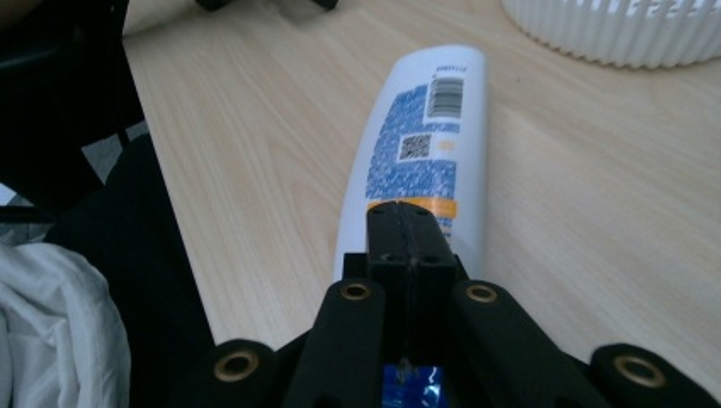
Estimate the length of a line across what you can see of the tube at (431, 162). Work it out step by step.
True size ≈ 5.6 cm
Edges: (355, 161), (482, 164)
Apparent size = √((482 - 355)² + (164 - 161)²) = 127 px
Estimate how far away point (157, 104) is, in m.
0.286
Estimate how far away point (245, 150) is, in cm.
23.2
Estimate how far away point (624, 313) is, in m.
0.134
